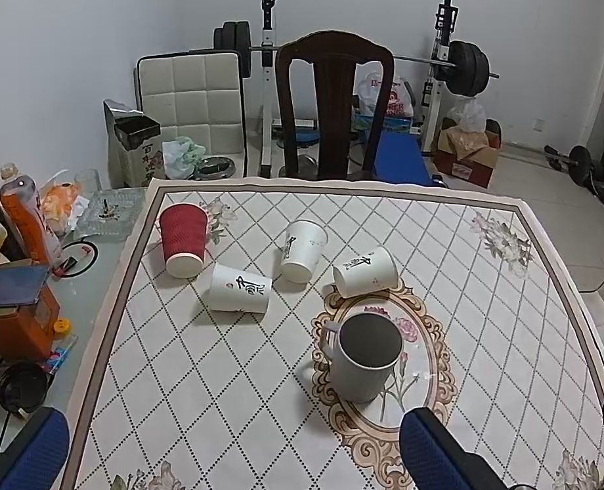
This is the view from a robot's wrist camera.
Give me the direct distance from the spot at pixel (241, 336) to the spot at pixel (225, 151). (Unit: millimeters) Answer: Approximately 1102mm
does the camera sit more than 890mm from the spot at pixel (251, 270)
True or false? Answer: False
Depth to the spot at pixel (168, 40), please. (Unit: millimeters) Answer: Approximately 1741mm
What's the depth of the spot at pixel (421, 77) in this frame? (Unit: millimeters) Answer: Approximately 2358mm
camera to the spot at pixel (241, 336) distance pls
(Unit: millimeters) Answer: Approximately 573mm
